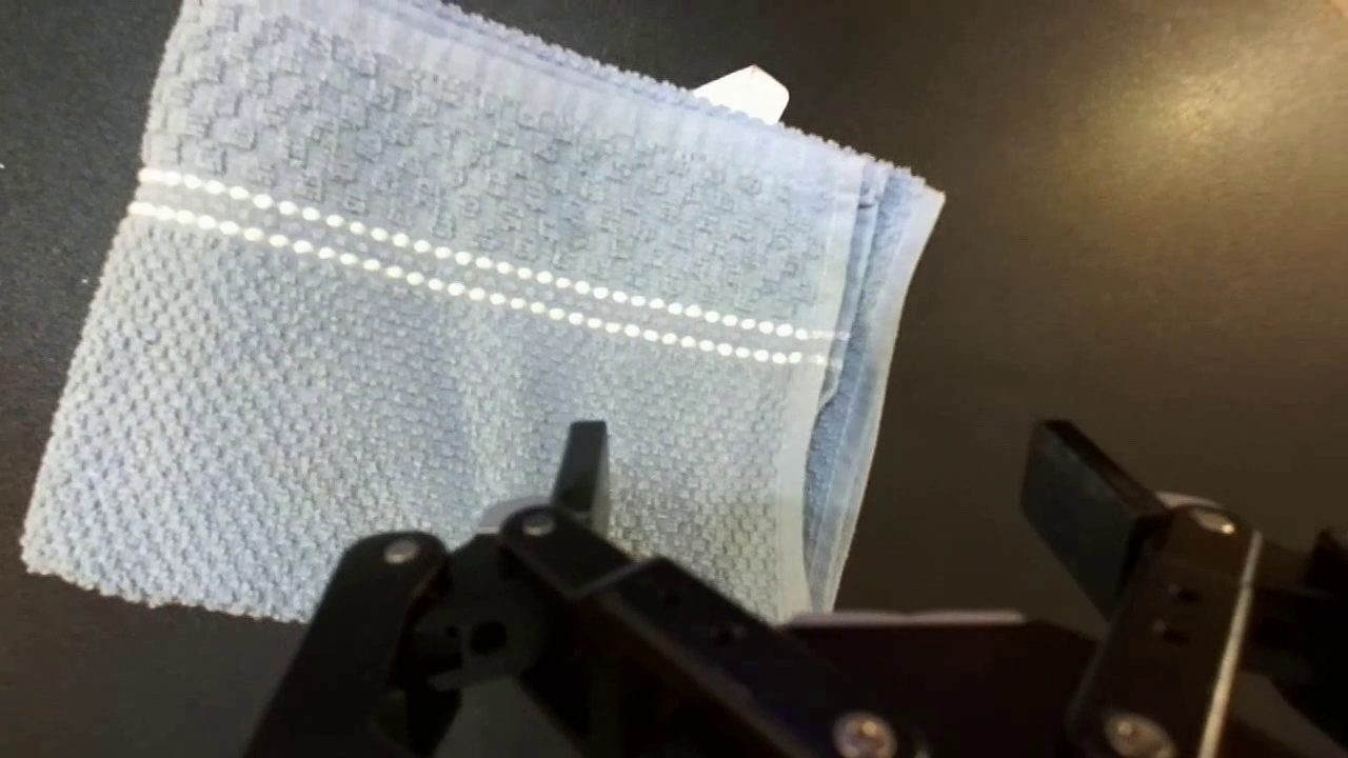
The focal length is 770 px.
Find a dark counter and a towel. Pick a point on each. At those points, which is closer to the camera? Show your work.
Dark counter: pixel (999, 317), depth: about 26.4 cm
Towel: pixel (464, 380), depth: about 21.4 cm
Comparison: 21.4 < 26.4
Closer to the camera: towel
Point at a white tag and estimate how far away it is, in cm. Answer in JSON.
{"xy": [749, 94], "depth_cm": 24.9}
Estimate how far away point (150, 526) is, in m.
0.20
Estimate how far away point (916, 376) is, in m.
0.26
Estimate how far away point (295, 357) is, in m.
0.20
